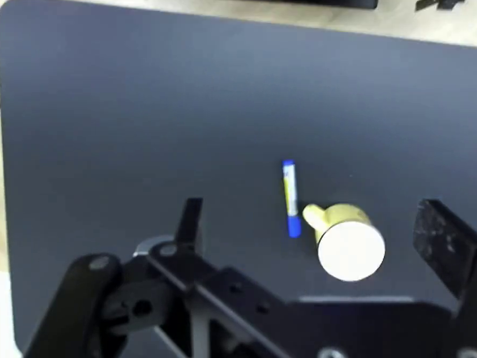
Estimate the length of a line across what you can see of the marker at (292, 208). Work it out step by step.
Real span: about 12.8 cm
Opposite edges: (288, 160), (295, 237)
Span in the image = sqrt((295 - 288)^2 + (237 - 160)^2) = 77 px
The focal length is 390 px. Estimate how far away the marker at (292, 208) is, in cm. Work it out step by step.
Depth = focal length * real span / span in the image = 390 * 12.8 / 77 = 64.8 cm
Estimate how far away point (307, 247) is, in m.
0.656
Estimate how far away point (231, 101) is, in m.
0.604
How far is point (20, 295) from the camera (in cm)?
73.7
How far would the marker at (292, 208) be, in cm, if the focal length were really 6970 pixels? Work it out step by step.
Depth = focal length * real span / span in the image = 6970 * 12.8 / 77 = 1158.6 cm
